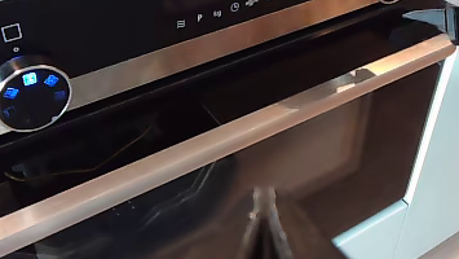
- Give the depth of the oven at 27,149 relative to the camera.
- It's roughly 42.9 centimeters from the lens.
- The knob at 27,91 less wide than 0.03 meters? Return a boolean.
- false
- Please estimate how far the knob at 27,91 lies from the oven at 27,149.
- Looks like 6.3 centimeters.
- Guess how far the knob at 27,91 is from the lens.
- Its depth is about 38.7 centimeters.
